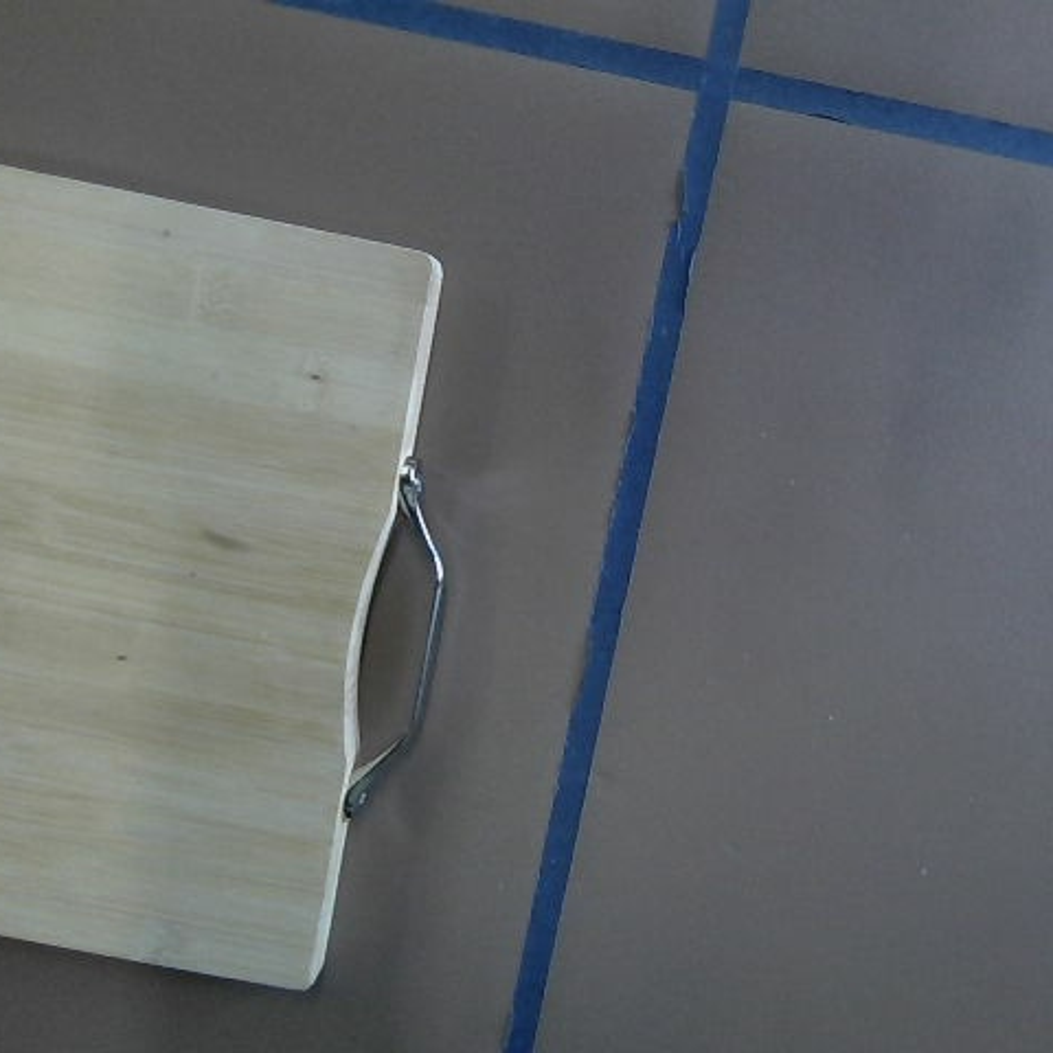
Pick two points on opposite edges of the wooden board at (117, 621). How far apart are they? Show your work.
Physical size ~ 24.2 cm
Edges: (61, 945), (190, 206)
Size in pixels = sqrt((190 - 61)**2 + (945 - 206)**2) = 750 px
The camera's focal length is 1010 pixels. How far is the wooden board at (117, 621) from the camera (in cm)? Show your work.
Distance = focal length * physical size / size in pixels = 1010 * 24.2 / 750 = 32.6 cm
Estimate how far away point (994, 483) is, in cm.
33.3
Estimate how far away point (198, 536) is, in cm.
31.8
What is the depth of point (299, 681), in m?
0.33
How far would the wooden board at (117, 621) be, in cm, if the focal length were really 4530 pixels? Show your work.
Distance = focal length * physical size / size in pixels = 4530 * 24.2 / 750 = 146.2 cm
